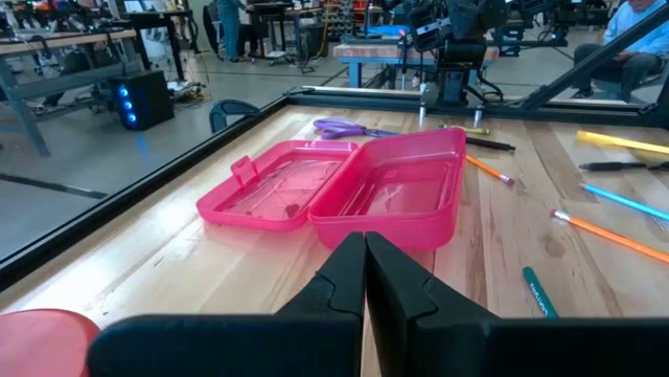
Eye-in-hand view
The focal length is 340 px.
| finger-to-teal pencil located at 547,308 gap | 0.227 m |
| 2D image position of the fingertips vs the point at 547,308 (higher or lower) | higher |
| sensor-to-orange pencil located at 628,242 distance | 0.323 m |
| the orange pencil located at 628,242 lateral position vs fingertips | right: 0.271 m |
